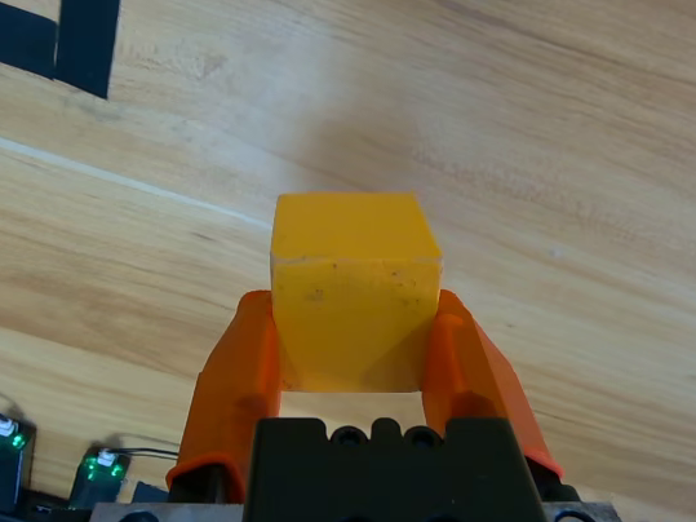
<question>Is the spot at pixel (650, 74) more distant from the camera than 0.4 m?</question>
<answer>no</answer>
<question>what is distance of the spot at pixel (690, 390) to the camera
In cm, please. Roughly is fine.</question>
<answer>Approximately 25 cm.</answer>
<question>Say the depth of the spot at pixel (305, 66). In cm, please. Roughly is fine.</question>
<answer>It's about 18 cm away.</answer>
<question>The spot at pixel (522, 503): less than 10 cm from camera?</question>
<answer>yes</answer>
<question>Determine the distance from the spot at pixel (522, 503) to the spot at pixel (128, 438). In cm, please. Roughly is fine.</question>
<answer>approx 24 cm</answer>
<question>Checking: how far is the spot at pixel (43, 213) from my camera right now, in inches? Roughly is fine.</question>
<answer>Its depth is about 8 in.</answer>
